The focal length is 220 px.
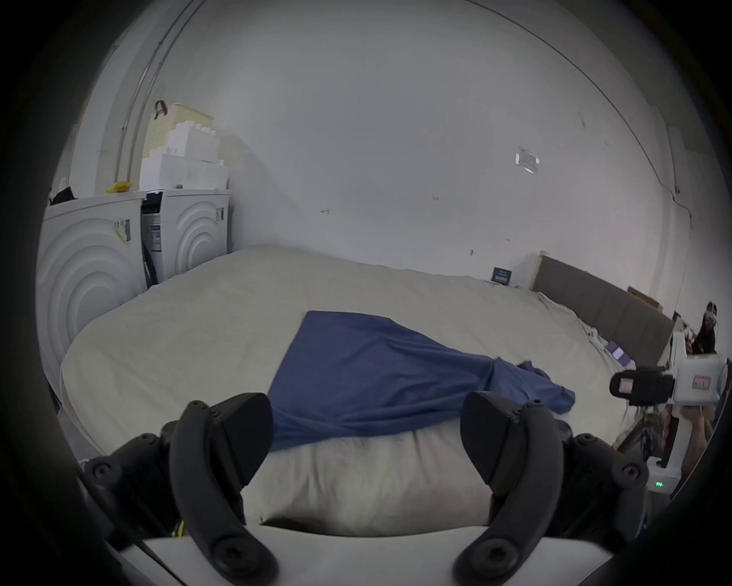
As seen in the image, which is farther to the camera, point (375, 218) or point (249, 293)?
point (375, 218)

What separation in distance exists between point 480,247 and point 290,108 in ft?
5.059

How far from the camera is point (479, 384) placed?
38.8 cm

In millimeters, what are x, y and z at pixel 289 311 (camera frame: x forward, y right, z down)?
(560, -209, 48)

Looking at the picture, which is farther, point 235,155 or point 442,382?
point 235,155

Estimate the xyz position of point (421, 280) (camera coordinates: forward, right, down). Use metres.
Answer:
(1.083, 0.283, -0.065)

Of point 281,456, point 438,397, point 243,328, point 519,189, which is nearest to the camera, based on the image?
point 281,456

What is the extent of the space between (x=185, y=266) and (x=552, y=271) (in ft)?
7.110

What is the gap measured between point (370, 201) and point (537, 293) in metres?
1.294

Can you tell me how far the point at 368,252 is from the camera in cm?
132.1

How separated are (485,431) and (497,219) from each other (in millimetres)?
1561

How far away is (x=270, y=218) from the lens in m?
1.225

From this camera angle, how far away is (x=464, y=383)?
0.396 metres

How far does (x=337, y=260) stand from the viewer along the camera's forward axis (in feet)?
3.844

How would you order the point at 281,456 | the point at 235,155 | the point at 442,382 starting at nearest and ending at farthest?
the point at 281,456
the point at 442,382
the point at 235,155

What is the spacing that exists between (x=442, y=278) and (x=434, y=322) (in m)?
0.604

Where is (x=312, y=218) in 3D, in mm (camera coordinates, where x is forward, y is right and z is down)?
(1238, -326, -456)

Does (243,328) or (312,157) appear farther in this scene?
(312,157)

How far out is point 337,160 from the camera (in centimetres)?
111.5

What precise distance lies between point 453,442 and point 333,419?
7.61 inches

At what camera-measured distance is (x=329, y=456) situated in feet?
0.770

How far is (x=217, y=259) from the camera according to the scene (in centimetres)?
83.3

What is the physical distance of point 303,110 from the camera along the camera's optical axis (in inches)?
38.41
